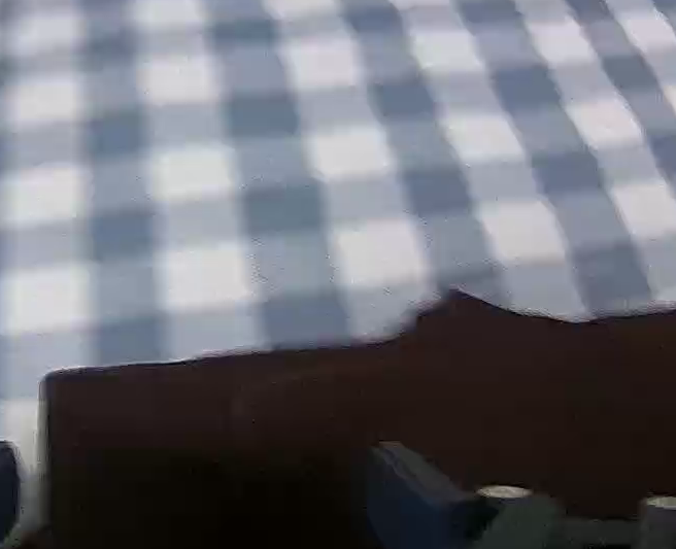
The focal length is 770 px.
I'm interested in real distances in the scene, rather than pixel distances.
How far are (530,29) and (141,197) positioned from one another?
21.0 cm

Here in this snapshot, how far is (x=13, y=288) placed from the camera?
26.7 centimetres

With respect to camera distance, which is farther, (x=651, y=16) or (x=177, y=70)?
(x=651, y=16)

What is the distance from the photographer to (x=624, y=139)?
1.085 ft

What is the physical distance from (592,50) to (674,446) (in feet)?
0.682

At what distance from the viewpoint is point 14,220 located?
28.3 centimetres

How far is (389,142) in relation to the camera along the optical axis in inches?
12.46

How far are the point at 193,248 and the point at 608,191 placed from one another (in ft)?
0.574

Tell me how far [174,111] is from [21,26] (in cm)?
10.5

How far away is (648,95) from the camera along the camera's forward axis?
1.140 ft

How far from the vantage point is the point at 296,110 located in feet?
1.058

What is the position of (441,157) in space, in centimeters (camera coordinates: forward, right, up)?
(31.5, 4.4, 4.8)

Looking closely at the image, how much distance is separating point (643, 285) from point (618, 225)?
29 mm

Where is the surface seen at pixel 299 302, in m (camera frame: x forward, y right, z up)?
(0.274, -0.014, -0.010)

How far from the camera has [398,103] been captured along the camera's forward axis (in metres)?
0.329

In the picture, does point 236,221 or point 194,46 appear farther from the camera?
point 194,46

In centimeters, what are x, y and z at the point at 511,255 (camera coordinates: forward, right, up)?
(29.3, 6.7, 0.7)

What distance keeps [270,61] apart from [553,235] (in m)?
0.146

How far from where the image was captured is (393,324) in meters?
0.273

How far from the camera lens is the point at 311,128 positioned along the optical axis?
31.7 centimetres
